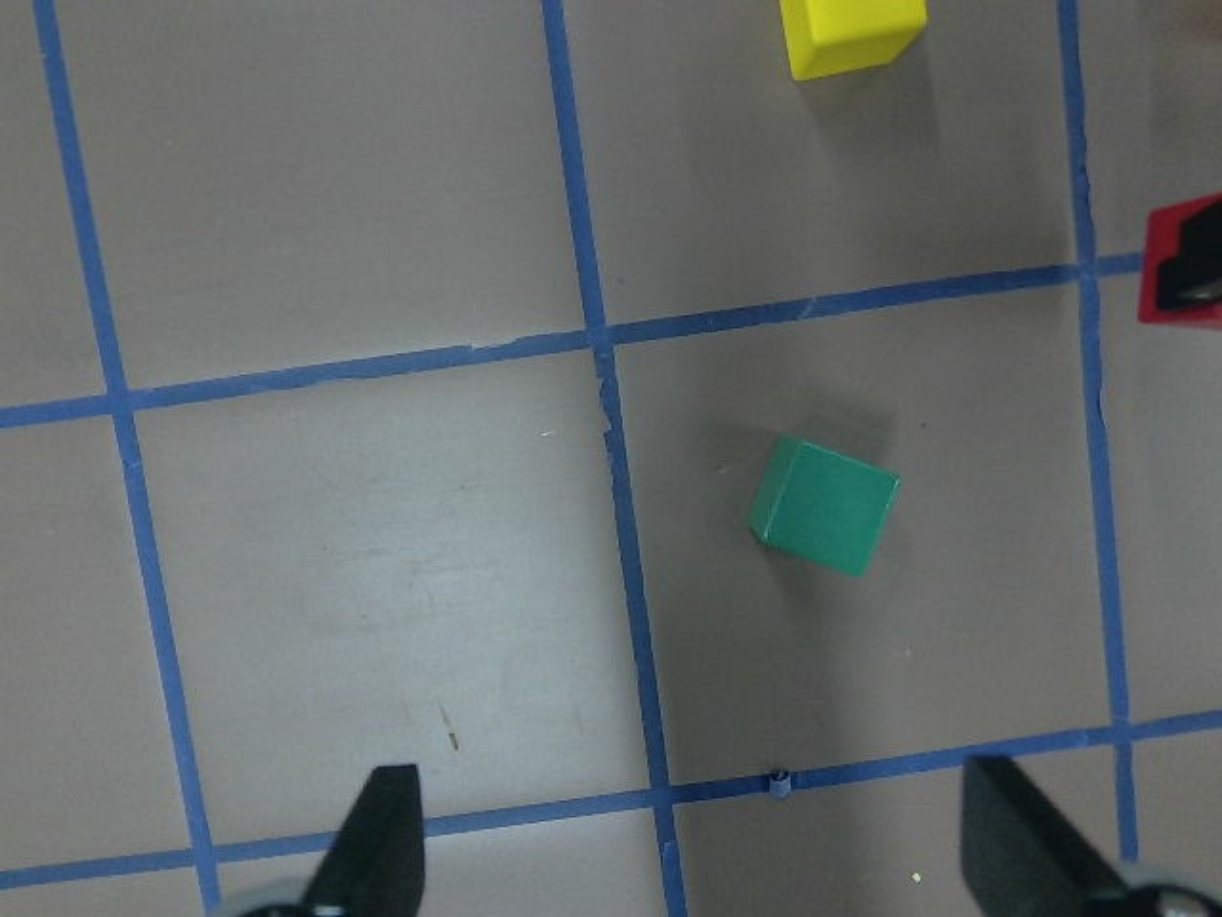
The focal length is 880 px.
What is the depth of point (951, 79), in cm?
42.2
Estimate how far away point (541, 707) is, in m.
0.455
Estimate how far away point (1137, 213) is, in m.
0.429
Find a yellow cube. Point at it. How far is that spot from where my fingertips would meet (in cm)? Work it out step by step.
Where the fingertips would meet: at (684, 778), depth ≈ 16.0 cm
Yellow cube: at (833, 37), depth ≈ 37.6 cm
Forward = object depth - fingertip depth = 37.6 - 16.0 = 21.6 cm
Right of the fingertips ≈ 7.9 cm
Down from the fingertips ≈ -23.7 cm
Straight-line distance = sqrt(forward^2 + right^2 + down^2) = sqrt(21.6^2 + 7.9^2 + (-23.7)^2) = 33.0 cm
